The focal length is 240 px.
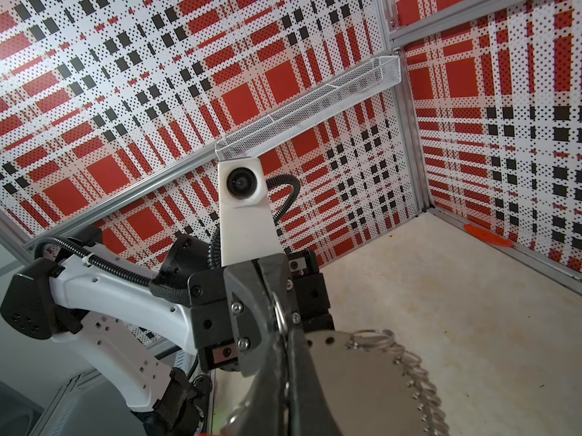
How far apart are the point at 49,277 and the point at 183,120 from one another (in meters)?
0.416

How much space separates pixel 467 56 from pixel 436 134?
0.197m

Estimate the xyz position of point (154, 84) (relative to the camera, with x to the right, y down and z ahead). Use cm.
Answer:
(-31.3, -28.5, 54.7)

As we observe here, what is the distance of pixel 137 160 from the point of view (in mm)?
596

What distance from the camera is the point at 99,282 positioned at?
0.955 feet

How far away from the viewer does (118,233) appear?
64.4 cm

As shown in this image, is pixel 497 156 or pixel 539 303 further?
pixel 497 156

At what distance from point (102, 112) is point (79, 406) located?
76.7 cm

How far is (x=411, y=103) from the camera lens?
66.6cm

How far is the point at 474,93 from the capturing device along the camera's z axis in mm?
496

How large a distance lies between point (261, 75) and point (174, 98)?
213 millimetres

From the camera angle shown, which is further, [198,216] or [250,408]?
[198,216]

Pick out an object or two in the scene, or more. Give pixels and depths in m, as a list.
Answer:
- small orange strip (487, 235): 0.613 m

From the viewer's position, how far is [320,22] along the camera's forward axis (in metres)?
0.574

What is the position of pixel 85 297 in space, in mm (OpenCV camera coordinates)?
(-248, 89, 291)

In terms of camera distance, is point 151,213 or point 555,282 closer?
point 555,282

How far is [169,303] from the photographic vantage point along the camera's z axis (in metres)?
0.287

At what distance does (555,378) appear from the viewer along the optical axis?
1.183 feet
